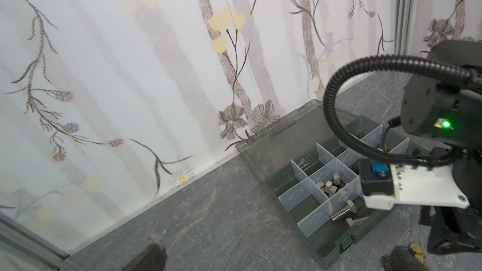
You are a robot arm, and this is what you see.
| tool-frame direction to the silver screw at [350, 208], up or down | down |
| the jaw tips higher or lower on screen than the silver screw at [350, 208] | lower |
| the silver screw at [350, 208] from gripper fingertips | 36.3 cm |
